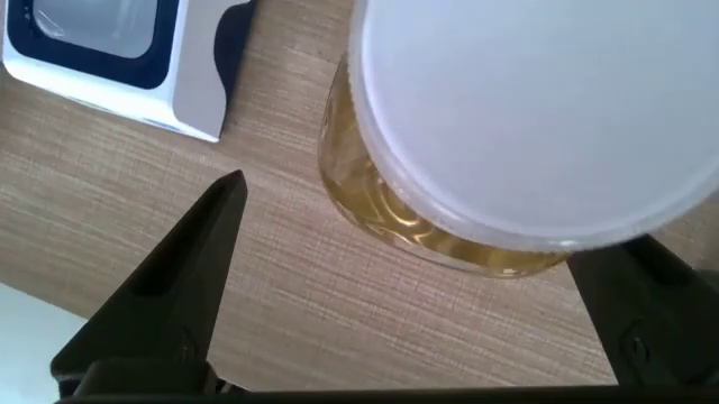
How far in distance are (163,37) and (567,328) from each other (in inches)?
9.65

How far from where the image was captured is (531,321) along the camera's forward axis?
20.0 centimetres

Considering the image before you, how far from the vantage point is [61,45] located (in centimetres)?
16.5

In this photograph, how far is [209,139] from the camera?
0.209 metres

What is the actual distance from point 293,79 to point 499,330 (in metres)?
0.184

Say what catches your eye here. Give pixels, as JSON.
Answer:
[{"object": "white cap", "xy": [528, 112]}]

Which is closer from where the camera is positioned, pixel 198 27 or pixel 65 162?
pixel 198 27

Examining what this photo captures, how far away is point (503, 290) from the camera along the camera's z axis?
20.1 centimetres

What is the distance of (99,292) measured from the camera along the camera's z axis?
23.4 centimetres

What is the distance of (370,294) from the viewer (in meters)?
0.211

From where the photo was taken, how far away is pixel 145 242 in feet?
0.752

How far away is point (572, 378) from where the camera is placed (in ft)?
0.648

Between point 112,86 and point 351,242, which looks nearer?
point 112,86

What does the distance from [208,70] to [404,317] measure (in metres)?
0.167

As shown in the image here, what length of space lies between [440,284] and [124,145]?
8.32 inches

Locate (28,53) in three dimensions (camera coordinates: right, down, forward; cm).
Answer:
(-14.9, -6.8, 16.5)

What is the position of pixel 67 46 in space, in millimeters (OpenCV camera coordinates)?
(-131, -70, 164)

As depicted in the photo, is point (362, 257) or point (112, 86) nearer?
point (112, 86)
